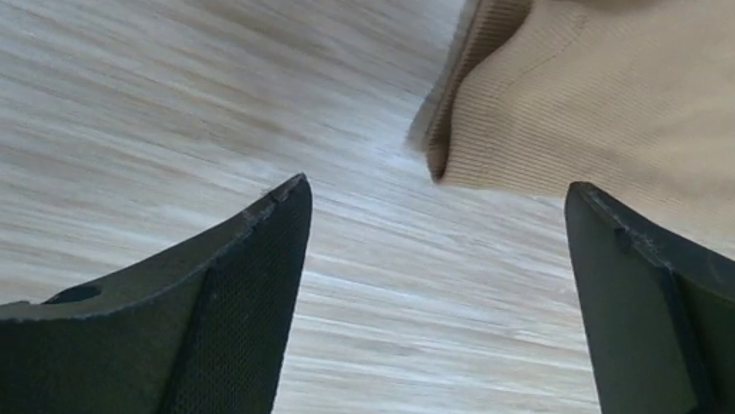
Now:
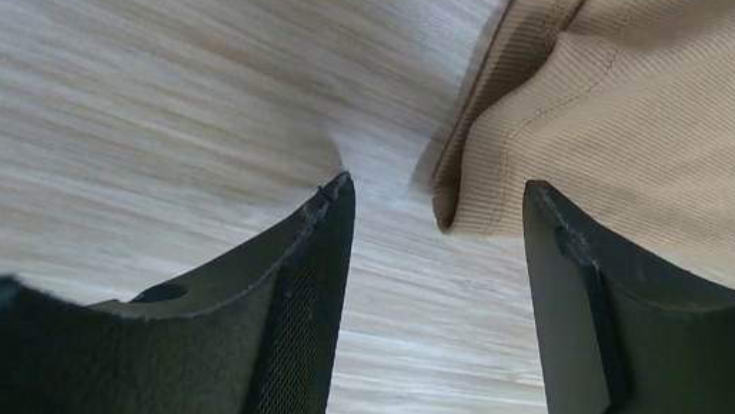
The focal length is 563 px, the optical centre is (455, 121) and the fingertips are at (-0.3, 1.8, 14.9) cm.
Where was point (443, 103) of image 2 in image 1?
[434, 66]
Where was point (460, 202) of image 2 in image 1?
[450, 154]
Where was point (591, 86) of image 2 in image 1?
[568, 48]
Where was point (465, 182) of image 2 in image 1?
[455, 136]
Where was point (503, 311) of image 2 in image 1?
[497, 267]
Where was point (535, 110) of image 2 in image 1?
[517, 70]
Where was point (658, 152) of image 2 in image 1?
[637, 114]
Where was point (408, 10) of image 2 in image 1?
out of view
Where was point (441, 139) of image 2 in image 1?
[434, 100]
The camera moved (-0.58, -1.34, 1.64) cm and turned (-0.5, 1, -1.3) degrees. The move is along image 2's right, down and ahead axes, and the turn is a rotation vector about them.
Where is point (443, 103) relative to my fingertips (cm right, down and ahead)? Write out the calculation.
Same point in image 1: (434, 66)
Lens distortion: small
With the camera's turn undone = (434, 66) rotated by (0.5, -1, 1.3) degrees = (425, 60)
Disparity in y = 60 − 103 = -43 px
Pixels from centre = 60 − 121 = -61 px
Depth = (focal length × move down − pixels from centre × move ahead) ÷ disparity = (563 × (-1.34) − (-61) × 1.64) ÷ (-43) = (-754.42 − (-100.04)) ÷ (-43) = -654.38 ÷ (-43) = 15.2 cm
Right of the camera = (x − centre x) × depth ÷ focal length = (443 − 455) × 15.2 ÷ 563 = -0.3 cm
Down from the camera = (y − centre y) × depth ÷ focal length = (103 − 121) × 15.2 ÷ 563 = -0.5 cm
Offset = (right, down, depth) − fingertips = (-0.3, -0.5, 15.2) − (-0.3, 1.8, 14.9) = (0.0, -2.3, 0.3) cm
Between the fingers? no
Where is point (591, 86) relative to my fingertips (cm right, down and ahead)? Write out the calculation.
Same point in image 1: (568, 48)
Lens distortion: small
With the camera's turn undone = (568, 48) rotated by (0.5, -1, 1.3) degrees = (560, 46)
Disparity in y = 46 − 86 = -40 px
Pixels from centre = 46 − 121 = -75 px
Depth = (focal length × move down − pixels from centre × move ahead) ÷ disparity = (563 × (-1.34) − (-75) × 1.64) ÷ (-40) = (-754.42 − (-123)) ÷ (-40) = -631.42 ÷ (-40) = 15.8 cm
Right of the camera = (x − centre x) × depth ÷ focal length = (591 − 455) × 15.8 ÷ 563 = 3.8 cm
Down from the camera = (y − centre y) × depth ÷ focal length = (86 − 121) × 15.8 ÷ 563 = -1.0 cm
Offset = (right, down, depth) − fingertips = (3.8, -1.0, 15.8) − (-0.3, 1.8, 14.9) = (4.1, -2.8, 0.9) cm
Between the fingers? no
